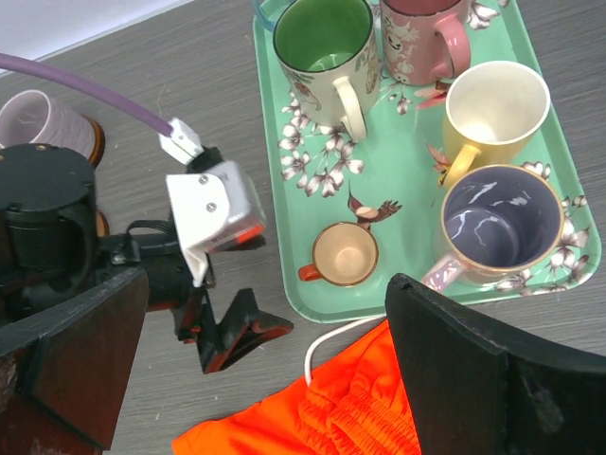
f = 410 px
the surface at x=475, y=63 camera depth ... 487 mm.
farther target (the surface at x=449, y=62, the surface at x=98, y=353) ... The surface at x=449, y=62.
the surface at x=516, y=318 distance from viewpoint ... 413 mm.
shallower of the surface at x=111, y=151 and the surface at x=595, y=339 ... The surface at x=595, y=339.
